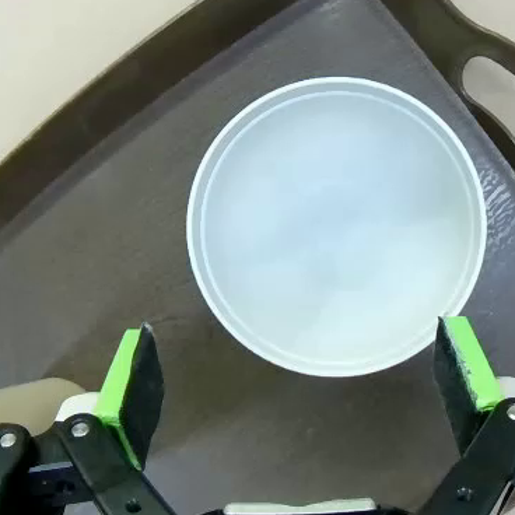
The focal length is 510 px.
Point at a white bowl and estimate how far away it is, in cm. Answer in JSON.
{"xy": [337, 209], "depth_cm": 23.0}
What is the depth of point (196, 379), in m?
0.24
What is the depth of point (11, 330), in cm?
24.7
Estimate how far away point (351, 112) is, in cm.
20.4
